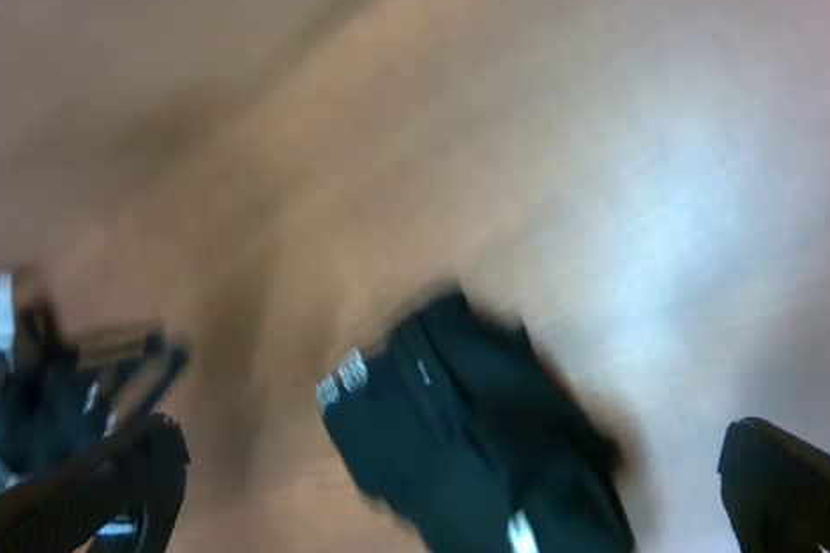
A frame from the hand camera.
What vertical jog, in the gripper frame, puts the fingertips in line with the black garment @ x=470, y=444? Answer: 21.8 cm down
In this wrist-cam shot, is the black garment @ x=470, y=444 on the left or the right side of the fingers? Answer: Right
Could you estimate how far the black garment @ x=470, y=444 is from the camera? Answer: 38.7 cm
